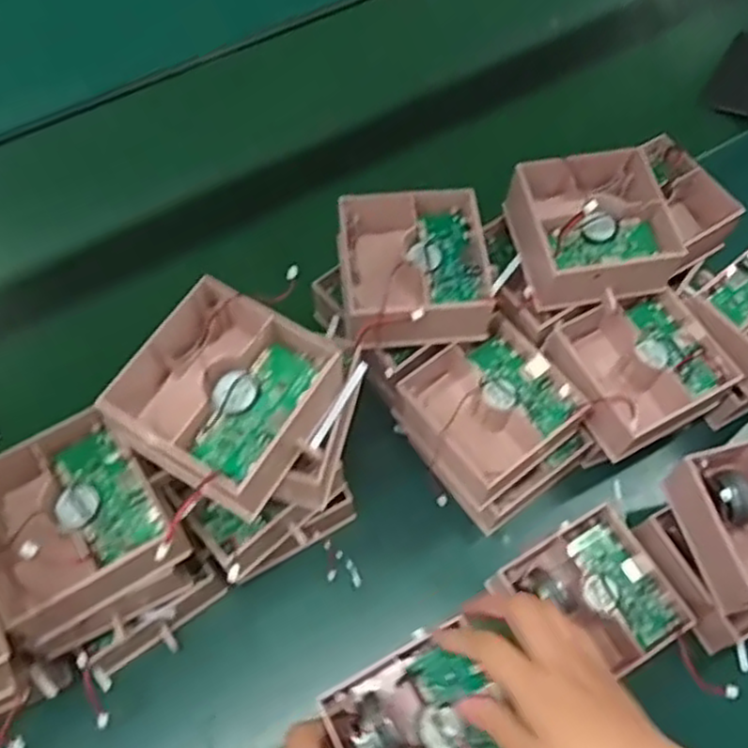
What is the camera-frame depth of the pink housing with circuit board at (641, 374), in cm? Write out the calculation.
Edges: (585, 424), (714, 340)
Real size across the view ~ 11.9 cm
Size in the image = sqrt((714 - 585)**2 + (424 - 340)**2) = 154 px
Focal length ~ 720 px
Depth = focal length * real size / size in the image = 720 * 11.9 / 154 = 55.6 cm
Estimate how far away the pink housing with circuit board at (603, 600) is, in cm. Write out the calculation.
Edges: (541, 540), (637, 667)
Real size across the view ~ 11.5 cm
Size in the image = sqrt((637 - 541)**2 + (667 - 540)**2) = 159 px
Depth = focal length * real size / size in the image = 720 * 11.5 / 159 = 52.1 cm
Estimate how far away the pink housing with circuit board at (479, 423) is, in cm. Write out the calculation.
Edges: (439, 352), (538, 463)
Real size across the view ~ 11.1 cm
Size in the image = sqrt((538 - 439)**2 + (463 - 352)**2) = 149 px
Depth = focal length * real size / size in the image = 720 * 11.1 / 149 = 53.6 cm
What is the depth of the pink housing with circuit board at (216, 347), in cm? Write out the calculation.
Edges: (133, 356), (298, 459)
Real size across the view ~ 11.8 cm
Size in the image = sqrt((298 - 133)**2 + (459 - 356)**2) = 195 px
Depth = focal length * real size / size in the image = 720 * 11.8 / 195 = 43.6 cm
